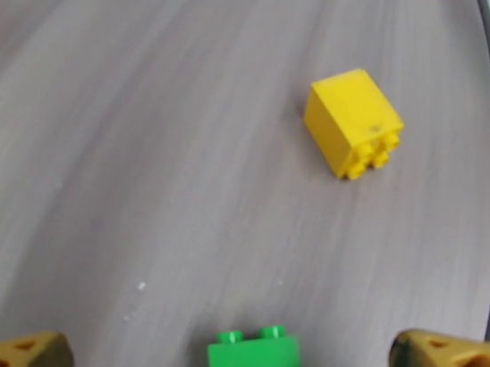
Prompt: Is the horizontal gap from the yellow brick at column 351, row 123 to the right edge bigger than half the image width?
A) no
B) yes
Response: A

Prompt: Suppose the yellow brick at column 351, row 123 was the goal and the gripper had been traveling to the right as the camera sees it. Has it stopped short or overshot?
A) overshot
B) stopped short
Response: B

